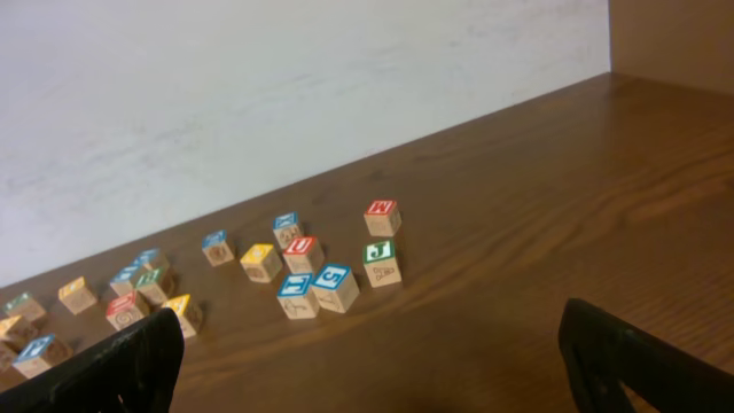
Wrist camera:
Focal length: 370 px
the red-edged block seen at column 304, row 252 fingertip range (cm): 30
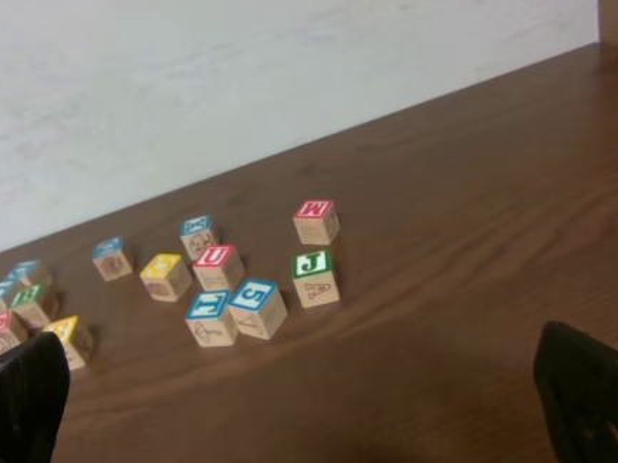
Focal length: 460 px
the red-edged block seen at column 219, row 264 fingertip range (cm): 30
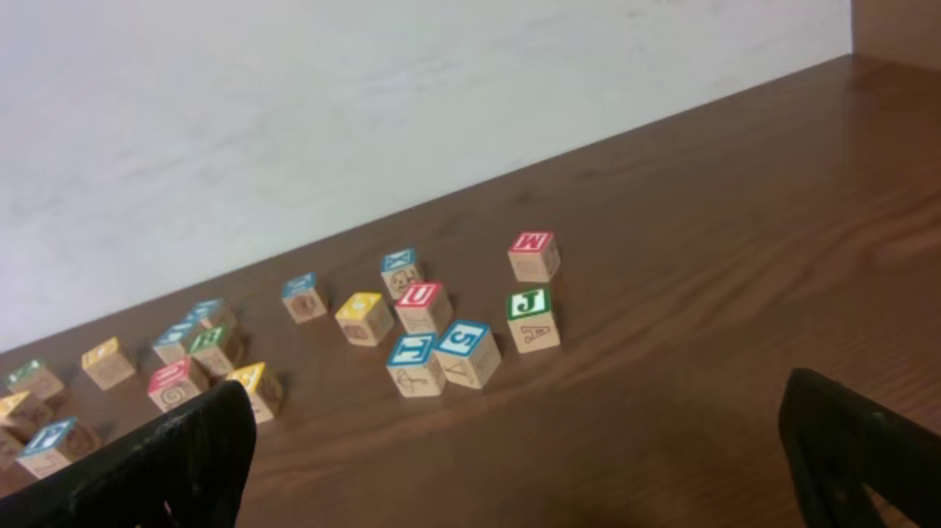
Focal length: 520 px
the red-edged block seen at column 424, row 304 fingertip range (cm): 30
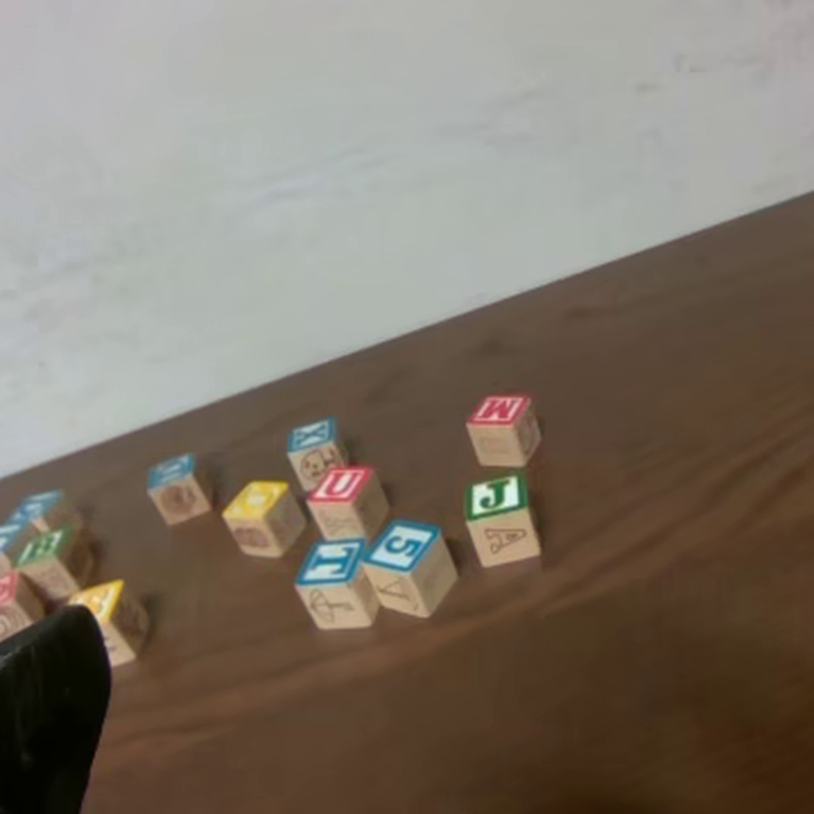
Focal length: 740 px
the red-edged block seen at column 349, row 498 fingertip range (cm): 30
